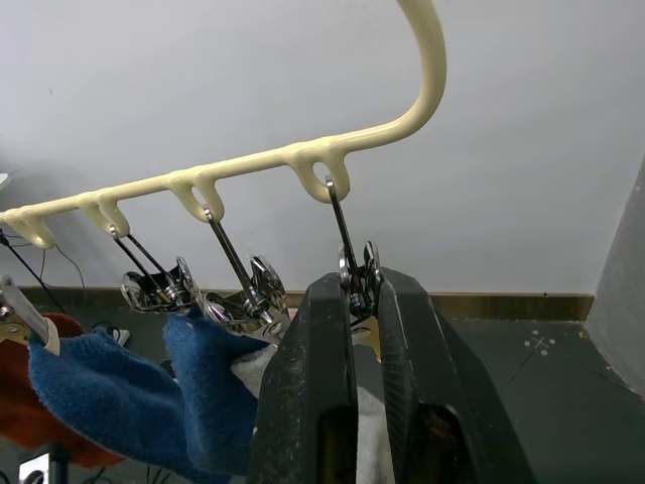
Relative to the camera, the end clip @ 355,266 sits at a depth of 0.107 meters.
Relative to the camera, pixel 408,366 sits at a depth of 0.066 meters.
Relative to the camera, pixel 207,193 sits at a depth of 0.135 meters.
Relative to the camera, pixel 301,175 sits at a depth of 0.120 meters.
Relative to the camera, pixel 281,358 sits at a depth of 0.071 meters.
